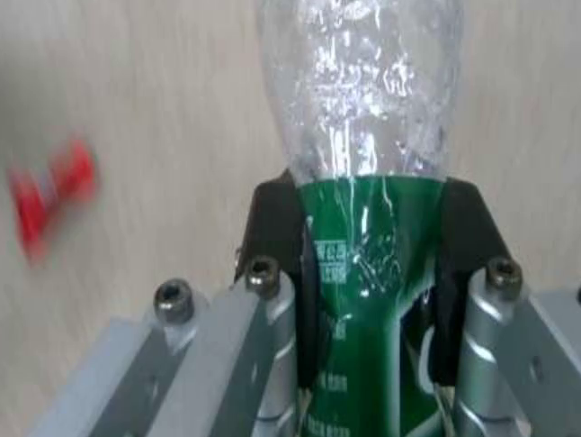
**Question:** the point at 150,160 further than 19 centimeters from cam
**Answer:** yes

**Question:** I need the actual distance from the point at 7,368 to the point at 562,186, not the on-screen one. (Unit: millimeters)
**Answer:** Just about 451 millimeters.

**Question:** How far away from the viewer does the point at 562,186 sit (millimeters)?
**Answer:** It's 370 millimeters away.

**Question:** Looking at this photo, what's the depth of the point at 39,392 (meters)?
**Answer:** About 0.31 meters from the camera.

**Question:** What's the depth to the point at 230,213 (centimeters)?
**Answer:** Roughly 36 centimeters from the viewpoint.

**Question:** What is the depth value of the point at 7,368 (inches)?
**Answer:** Somewhere near 12 inches.

